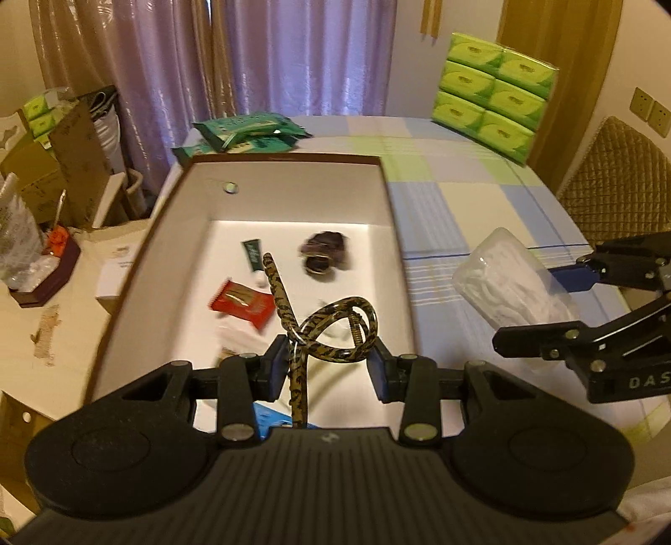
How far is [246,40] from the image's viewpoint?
1079 mm

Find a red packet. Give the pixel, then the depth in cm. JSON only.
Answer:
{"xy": [243, 303], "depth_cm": 33.1}

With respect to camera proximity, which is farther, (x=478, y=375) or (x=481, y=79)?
(x=481, y=79)

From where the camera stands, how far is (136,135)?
4.308 ft

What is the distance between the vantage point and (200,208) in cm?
40.4

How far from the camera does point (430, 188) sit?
1.734 feet

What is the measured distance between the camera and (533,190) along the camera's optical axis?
55.2 cm

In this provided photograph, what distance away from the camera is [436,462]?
50 mm

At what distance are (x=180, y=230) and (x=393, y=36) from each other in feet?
4.62

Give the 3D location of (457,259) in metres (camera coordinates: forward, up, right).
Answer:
(0.425, 0.010, 0.182)

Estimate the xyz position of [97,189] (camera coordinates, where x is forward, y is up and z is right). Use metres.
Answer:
(0.969, 0.307, -0.929)

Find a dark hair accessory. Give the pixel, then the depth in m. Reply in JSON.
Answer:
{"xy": [325, 254], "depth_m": 0.367}

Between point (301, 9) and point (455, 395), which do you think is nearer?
point (455, 395)

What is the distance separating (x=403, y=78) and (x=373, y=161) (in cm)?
108.0

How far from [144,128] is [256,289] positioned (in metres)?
1.49

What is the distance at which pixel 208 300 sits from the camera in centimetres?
35.8

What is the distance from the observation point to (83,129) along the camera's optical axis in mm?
830

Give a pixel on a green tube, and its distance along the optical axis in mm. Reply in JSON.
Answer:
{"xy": [253, 256], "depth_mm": 399}

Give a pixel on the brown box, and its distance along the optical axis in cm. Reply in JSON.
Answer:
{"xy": [285, 158], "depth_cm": 37.0}

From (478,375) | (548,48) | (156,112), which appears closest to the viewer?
(478,375)

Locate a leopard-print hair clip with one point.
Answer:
[336, 327]

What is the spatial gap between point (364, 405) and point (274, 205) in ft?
0.94
